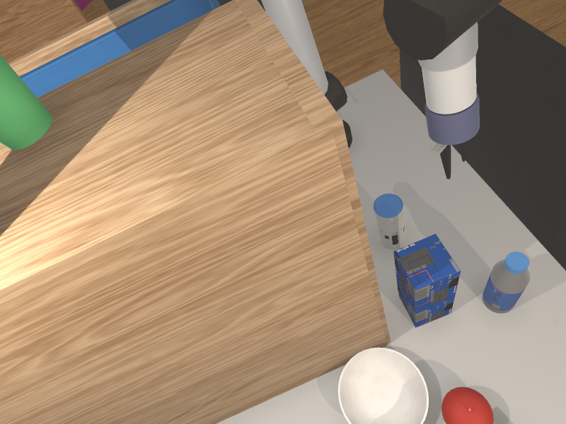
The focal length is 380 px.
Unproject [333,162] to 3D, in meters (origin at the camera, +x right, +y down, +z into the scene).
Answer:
(0.035, -0.035, 0.267)

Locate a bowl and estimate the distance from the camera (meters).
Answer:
[383,389], 0.657 meters

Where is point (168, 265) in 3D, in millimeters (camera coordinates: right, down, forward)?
(-88, 41, 293)

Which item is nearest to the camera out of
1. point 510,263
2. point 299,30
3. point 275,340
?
point 275,340

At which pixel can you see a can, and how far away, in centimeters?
[390,220], 69.7 centimeters

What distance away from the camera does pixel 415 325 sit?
2.253ft

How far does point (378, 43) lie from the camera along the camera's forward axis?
6.895 ft

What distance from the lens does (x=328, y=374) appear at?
27.52 inches

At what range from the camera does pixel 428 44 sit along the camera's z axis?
1.434ft

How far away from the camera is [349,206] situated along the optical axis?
0.32m

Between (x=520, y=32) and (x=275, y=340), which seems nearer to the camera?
(x=275, y=340)

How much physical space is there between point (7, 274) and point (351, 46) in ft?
7.23

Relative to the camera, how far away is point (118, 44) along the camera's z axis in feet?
1.67

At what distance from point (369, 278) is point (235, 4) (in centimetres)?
32.2

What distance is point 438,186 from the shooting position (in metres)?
0.84

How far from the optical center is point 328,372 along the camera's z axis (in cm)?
70.1

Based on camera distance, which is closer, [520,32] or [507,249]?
[520,32]

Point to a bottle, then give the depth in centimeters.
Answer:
(506, 283), 57.8 centimeters

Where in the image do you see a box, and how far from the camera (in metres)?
(426, 280), 0.546 metres

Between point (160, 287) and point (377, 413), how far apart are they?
50.2cm

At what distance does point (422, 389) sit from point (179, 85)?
1.916 ft
